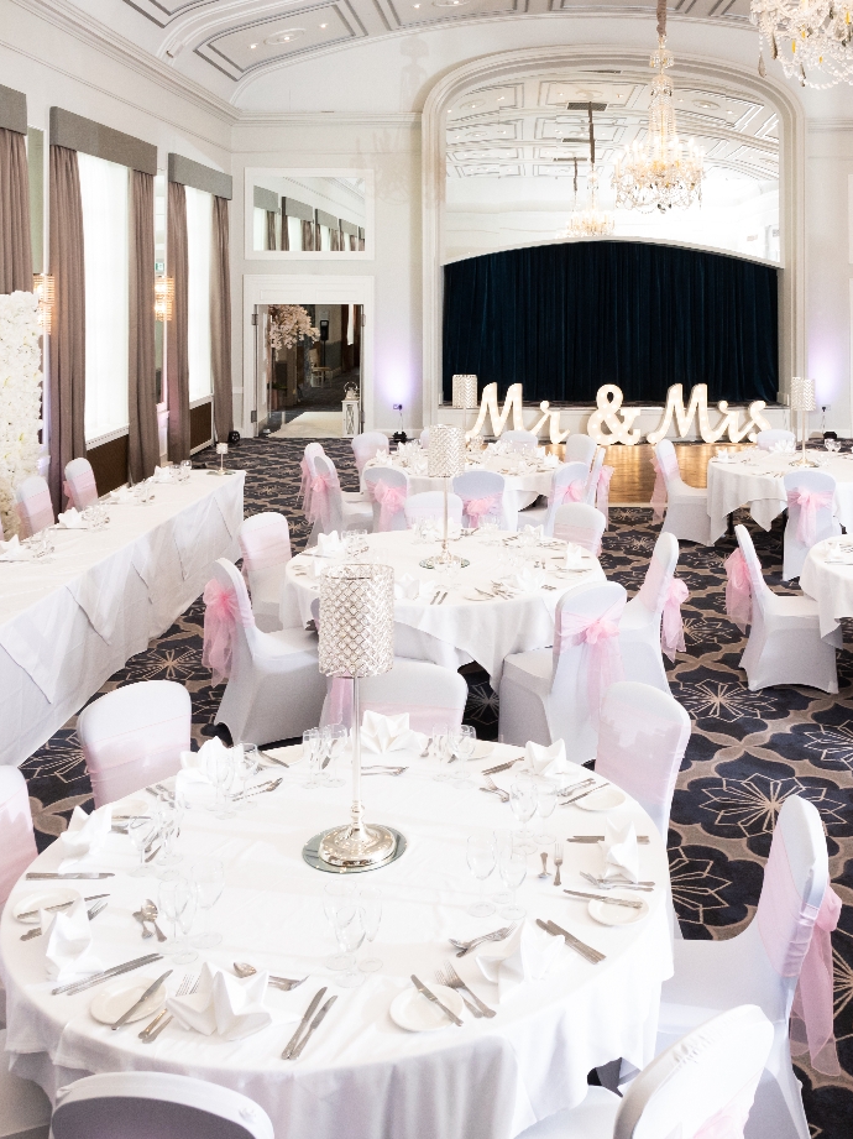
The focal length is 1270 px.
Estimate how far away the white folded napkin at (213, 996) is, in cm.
220.7
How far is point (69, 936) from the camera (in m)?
2.420
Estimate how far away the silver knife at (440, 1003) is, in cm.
228.9
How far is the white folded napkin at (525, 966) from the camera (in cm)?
238.1
